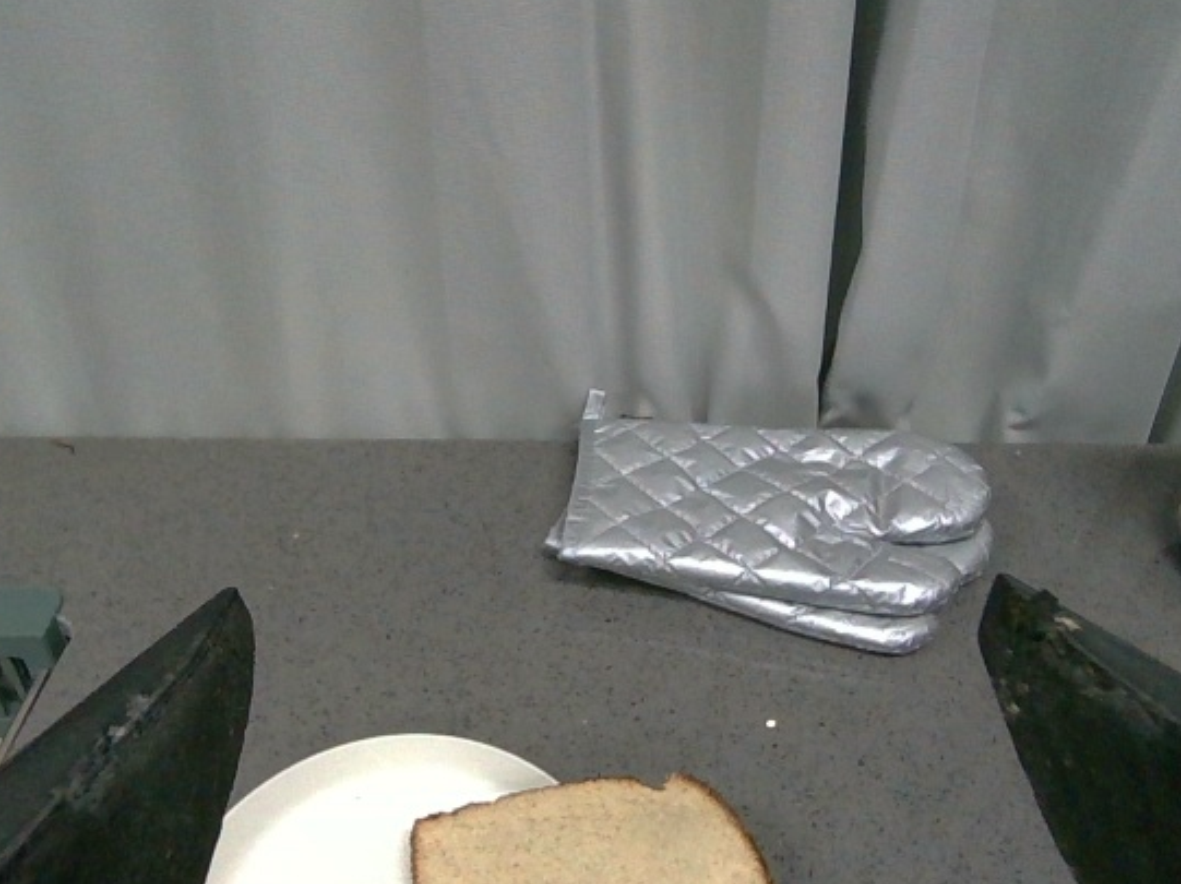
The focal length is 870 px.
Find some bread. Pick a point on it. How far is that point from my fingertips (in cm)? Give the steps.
Where the fingertips would meet: at (613, 610), depth: about 10.2 cm
Bread: at (605, 869), depth: about 33.1 cm
Forward = object depth - fingertip depth = 33.1 - 10.2 = 22.9 cm
Right of the fingertips: about 2.0 cm
Down from the fingertips: about 14.1 cm
Straight-line distance = sqrt(forward^2 + right^2 + down^2) = sqrt(22.9^2 + 2.0^2 + 14.1^2) = 27.0 cm
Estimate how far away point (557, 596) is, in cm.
50.1
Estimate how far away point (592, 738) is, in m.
0.420
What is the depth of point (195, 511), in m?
0.558
